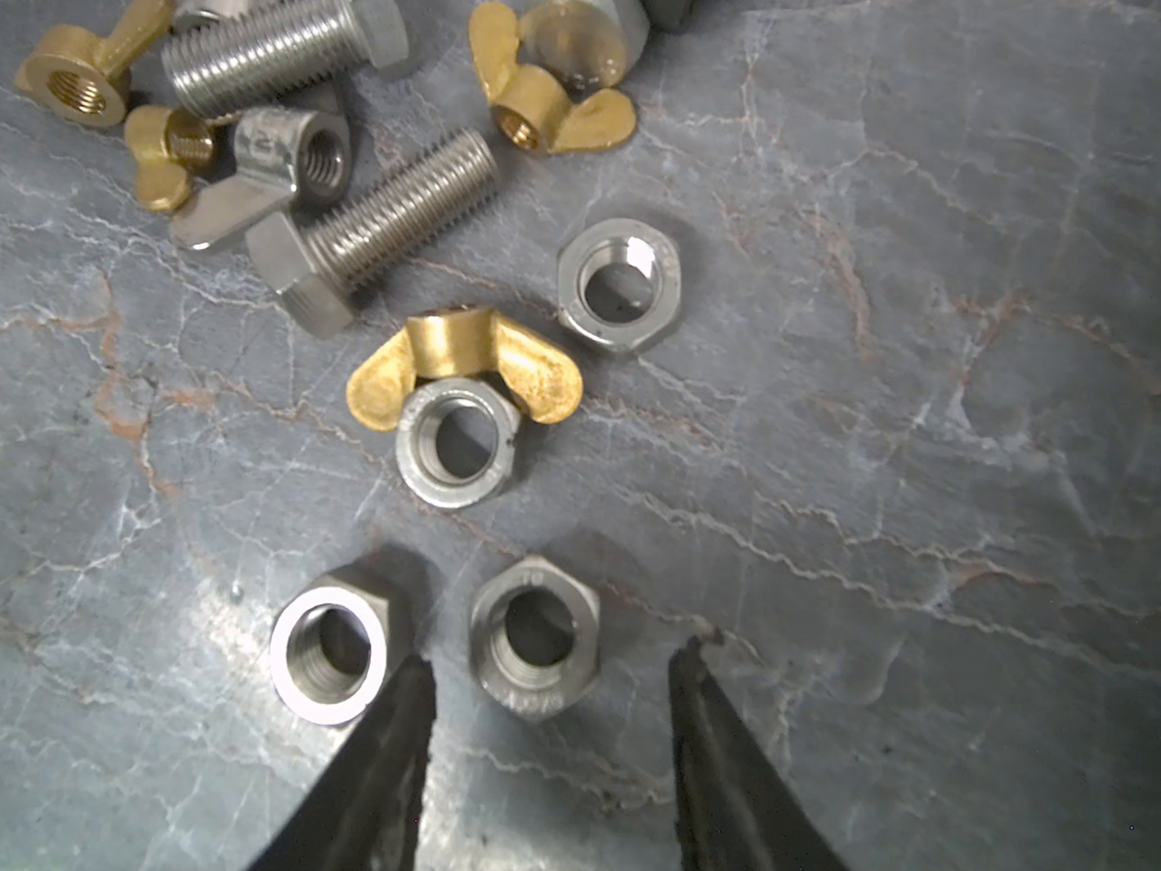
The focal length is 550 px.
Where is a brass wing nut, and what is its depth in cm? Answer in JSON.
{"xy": [455, 342], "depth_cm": 10.4}
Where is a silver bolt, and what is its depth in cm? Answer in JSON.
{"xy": [314, 261], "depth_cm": 10.5}
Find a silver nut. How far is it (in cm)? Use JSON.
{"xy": [537, 611], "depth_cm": 11.2}
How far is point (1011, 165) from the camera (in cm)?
11.3
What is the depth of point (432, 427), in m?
0.12
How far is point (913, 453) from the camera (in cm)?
10.8
